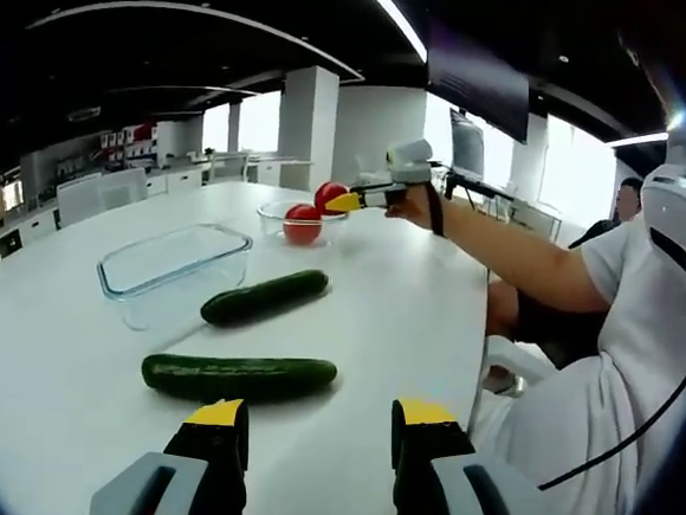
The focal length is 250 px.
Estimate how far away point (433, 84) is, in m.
0.545
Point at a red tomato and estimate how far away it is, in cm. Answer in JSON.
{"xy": [302, 235], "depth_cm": 43.8}
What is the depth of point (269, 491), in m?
0.112
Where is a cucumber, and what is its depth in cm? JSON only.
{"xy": [244, 304], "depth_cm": 25.2}
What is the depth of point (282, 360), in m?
0.183
